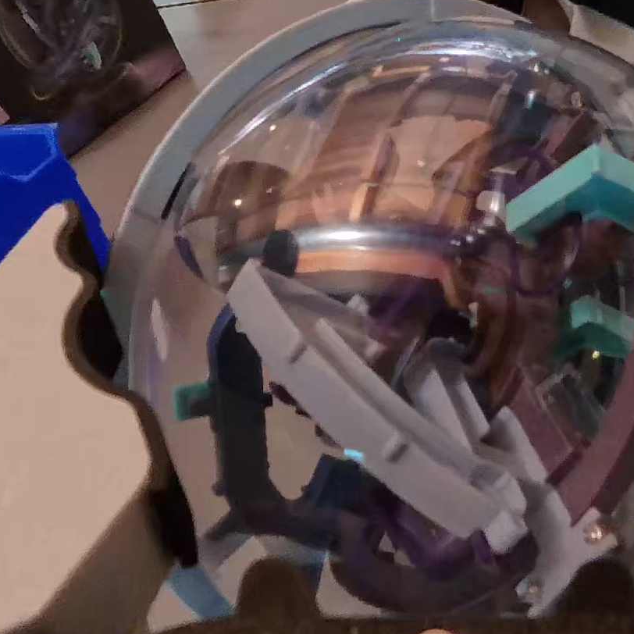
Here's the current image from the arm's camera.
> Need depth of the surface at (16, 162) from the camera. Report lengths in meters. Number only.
0.327
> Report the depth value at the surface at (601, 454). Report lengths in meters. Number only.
0.106
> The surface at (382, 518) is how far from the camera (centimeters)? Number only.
12.0
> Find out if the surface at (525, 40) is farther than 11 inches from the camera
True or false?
false
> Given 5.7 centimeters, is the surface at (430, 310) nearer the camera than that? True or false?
false
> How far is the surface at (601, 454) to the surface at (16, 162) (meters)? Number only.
0.307
